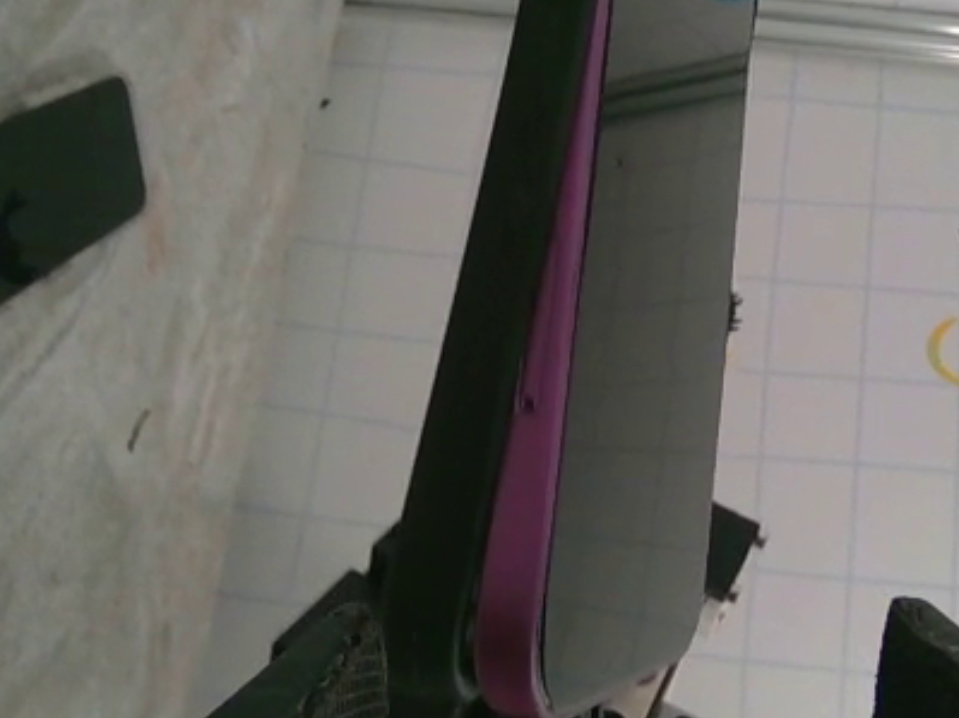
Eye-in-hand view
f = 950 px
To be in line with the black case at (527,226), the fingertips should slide 0.01 metres left.
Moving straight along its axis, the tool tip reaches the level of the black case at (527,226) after 0.03 metres.
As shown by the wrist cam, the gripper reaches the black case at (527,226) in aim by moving up.
